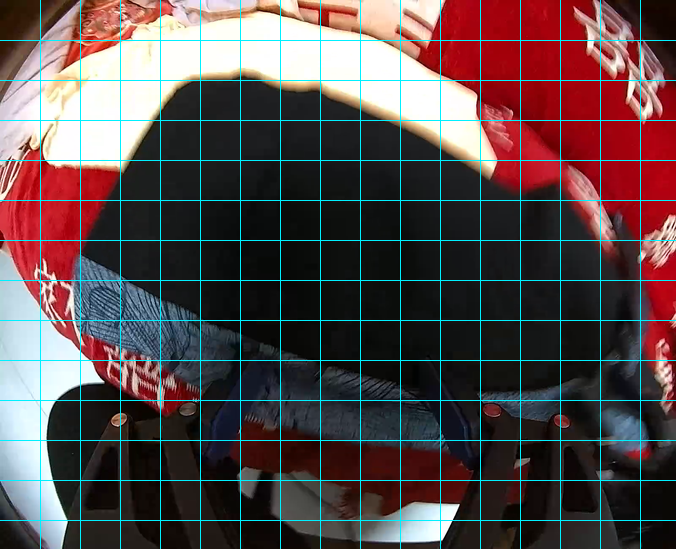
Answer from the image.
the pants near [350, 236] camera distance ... 13 cm
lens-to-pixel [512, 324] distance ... 13 cm
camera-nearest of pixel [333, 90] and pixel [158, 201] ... pixel [158, 201]
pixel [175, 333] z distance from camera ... 11 cm
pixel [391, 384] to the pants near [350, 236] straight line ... 7 cm
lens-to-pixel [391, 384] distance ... 11 cm
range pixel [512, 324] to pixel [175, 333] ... 18 cm
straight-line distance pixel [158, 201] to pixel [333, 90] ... 18 cm
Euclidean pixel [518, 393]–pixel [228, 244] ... 18 cm
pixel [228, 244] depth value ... 12 cm
